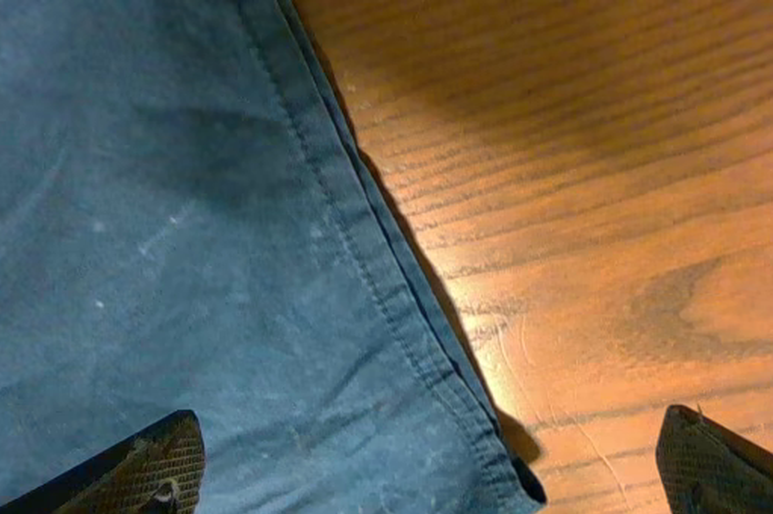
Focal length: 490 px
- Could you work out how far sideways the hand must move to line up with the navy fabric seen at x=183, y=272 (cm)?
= 8.3 to the left
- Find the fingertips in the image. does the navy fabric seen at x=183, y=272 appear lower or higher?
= higher
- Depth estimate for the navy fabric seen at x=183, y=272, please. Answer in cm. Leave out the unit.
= 16.5
